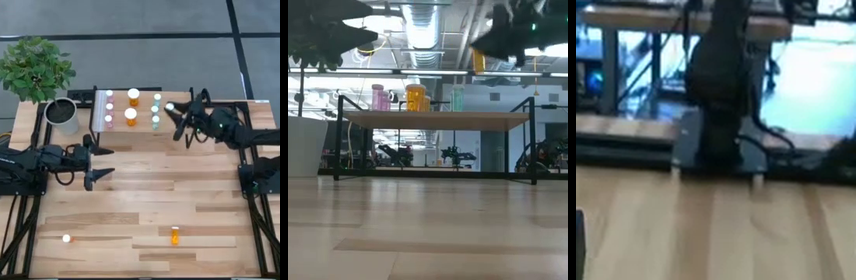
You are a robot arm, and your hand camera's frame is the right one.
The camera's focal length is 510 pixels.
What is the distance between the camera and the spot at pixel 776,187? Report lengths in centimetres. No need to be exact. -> Approx. 67 cm.
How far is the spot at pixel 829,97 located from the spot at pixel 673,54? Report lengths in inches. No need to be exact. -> Approx. 45 in.
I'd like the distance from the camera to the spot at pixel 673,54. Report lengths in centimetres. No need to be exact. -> Approx. 292 cm.
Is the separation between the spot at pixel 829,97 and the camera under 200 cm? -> No.
